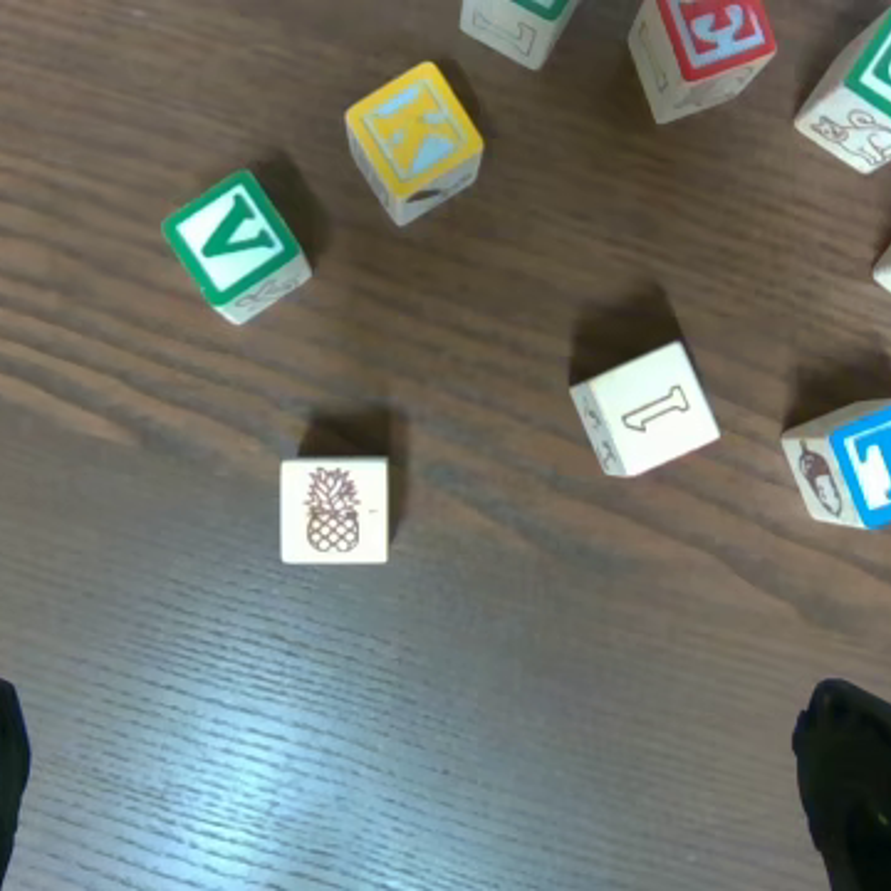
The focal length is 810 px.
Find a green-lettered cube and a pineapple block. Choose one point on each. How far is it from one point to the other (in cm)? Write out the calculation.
Green-lettered cube: pixel (231, 236), depth ≈ 22.8 cm
Pineapple block: pixel (335, 486), depth ≈ 22.8 cm
Offset in the image plane ≈ 7.7 cm
Depth offset = 22.8 - 22.8 = 0.0 cm
Straight-line distance = √(offset in the image plane² + depth offset²) = √(7.7² + 0.0²) = 7.7 cm
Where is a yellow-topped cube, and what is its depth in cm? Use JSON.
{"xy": [417, 147], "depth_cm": 22.9}
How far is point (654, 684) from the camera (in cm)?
25.9
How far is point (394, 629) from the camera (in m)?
0.259
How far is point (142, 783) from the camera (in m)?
0.259
